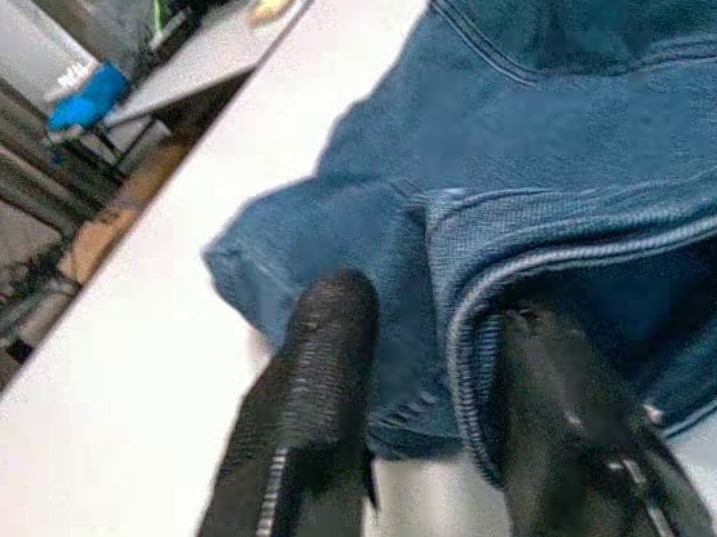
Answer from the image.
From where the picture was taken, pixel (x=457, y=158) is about 0.231m away.
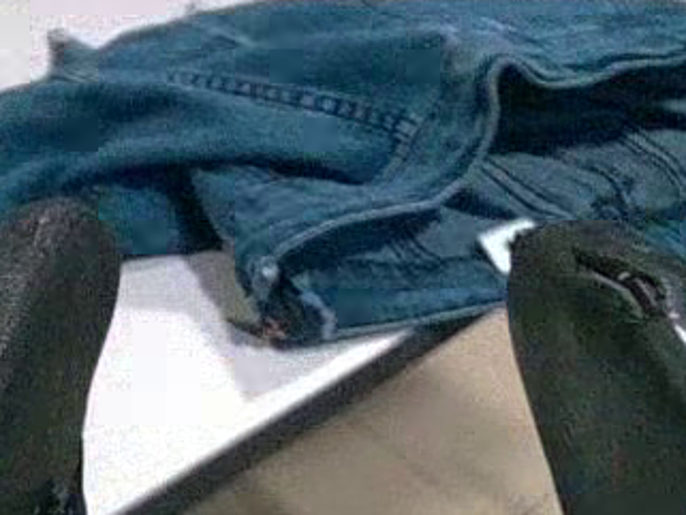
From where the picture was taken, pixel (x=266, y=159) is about 0.329m away.
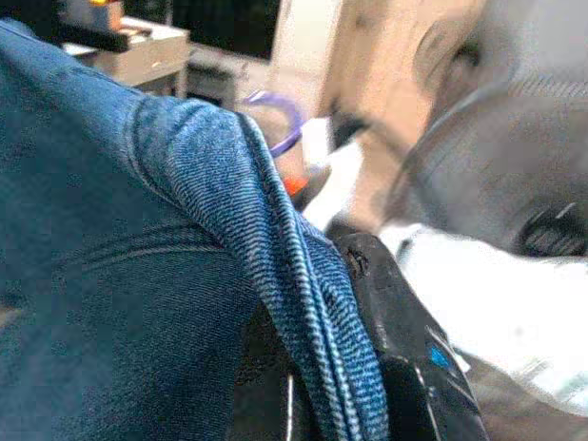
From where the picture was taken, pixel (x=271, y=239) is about 0.067m away.
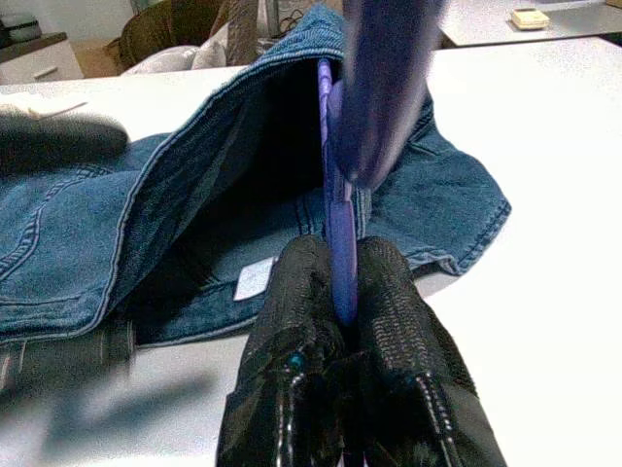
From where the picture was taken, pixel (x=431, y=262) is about 0.237m away.
